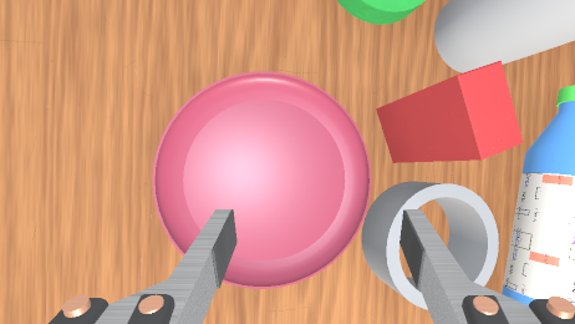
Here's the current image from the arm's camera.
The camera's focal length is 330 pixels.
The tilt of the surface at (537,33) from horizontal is 88 degrees.
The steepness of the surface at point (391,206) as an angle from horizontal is 90 degrees.
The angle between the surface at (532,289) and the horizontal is 67 degrees.
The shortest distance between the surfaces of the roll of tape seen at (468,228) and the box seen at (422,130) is 1.9 cm.
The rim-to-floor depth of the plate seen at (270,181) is 1.2 cm.
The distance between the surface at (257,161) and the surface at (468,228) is 18.3 cm.
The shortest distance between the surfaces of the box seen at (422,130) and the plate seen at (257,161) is 2.5 cm.
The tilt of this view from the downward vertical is 9 degrees.
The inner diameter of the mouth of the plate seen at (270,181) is 16.0 cm.
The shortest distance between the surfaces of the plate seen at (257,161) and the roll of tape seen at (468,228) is 0.7 cm.
